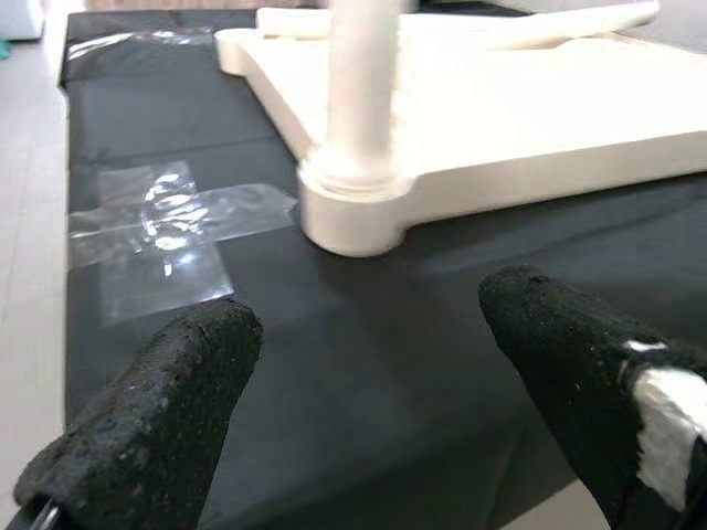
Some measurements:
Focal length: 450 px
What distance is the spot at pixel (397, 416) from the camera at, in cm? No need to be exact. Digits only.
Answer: 18
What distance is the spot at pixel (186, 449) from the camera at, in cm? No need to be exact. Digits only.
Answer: 7
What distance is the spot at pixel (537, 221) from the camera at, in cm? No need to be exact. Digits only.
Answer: 30
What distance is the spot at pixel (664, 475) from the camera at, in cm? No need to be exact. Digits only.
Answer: 6
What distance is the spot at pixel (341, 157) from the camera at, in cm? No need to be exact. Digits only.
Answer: 22
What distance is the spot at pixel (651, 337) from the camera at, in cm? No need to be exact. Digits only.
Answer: 6
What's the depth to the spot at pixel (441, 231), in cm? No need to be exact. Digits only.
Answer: 28
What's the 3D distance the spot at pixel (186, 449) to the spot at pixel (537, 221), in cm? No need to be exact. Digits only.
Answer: 28
